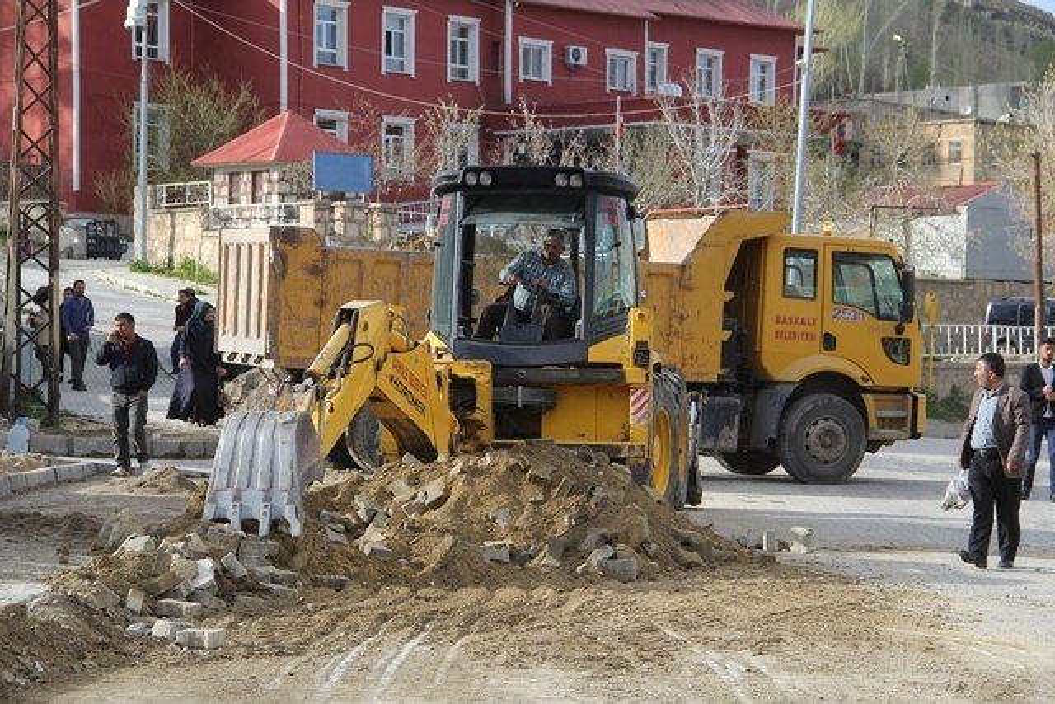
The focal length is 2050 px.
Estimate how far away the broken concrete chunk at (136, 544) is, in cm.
1285.9
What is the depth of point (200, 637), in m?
10.836
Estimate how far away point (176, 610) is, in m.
11.609
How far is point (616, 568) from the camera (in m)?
14.031
